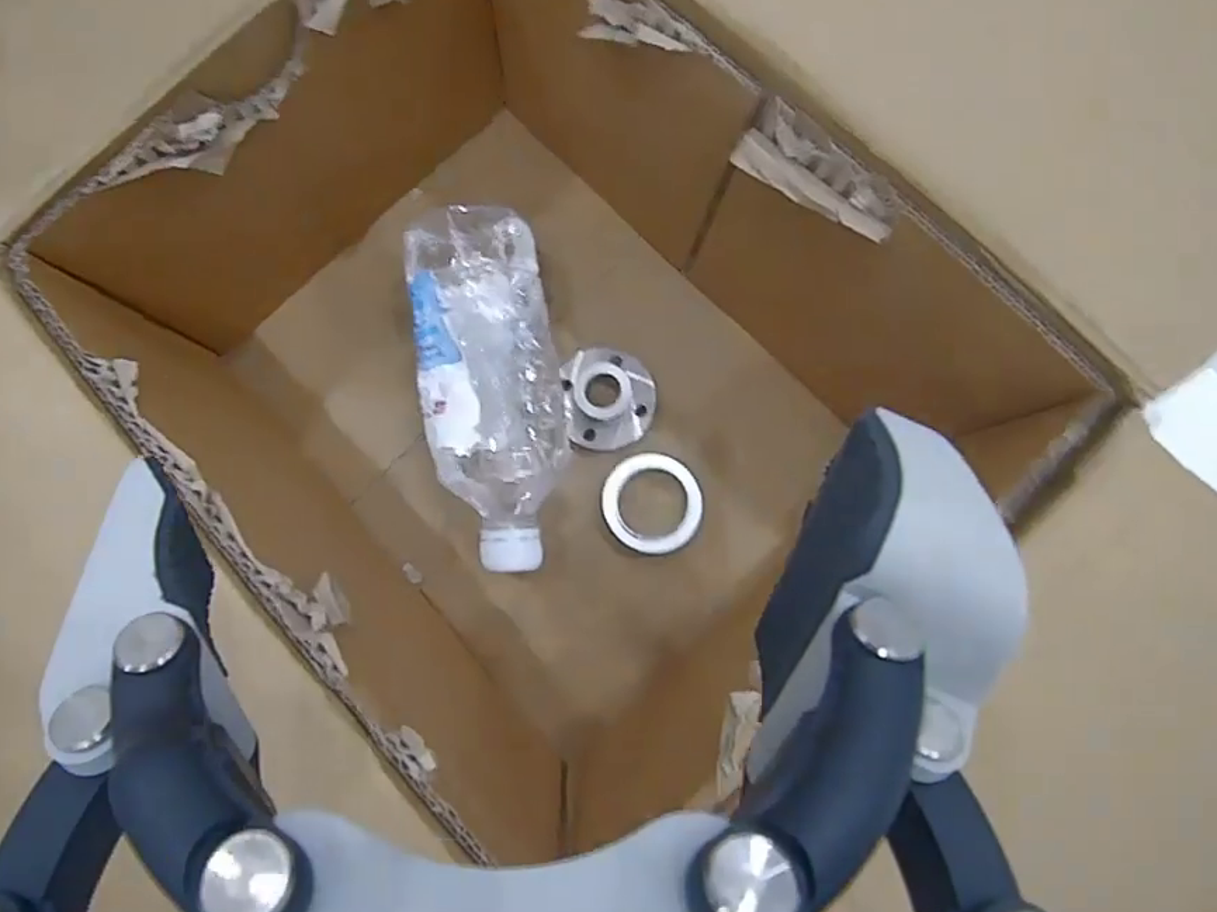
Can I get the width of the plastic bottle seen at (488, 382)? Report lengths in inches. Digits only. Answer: 3
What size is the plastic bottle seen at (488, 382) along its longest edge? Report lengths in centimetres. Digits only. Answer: 19
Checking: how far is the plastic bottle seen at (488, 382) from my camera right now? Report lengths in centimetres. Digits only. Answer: 32
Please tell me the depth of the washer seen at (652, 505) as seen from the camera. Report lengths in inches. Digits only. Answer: 14
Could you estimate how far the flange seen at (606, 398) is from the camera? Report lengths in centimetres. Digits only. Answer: 36
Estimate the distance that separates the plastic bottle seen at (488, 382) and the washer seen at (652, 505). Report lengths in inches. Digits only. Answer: 4
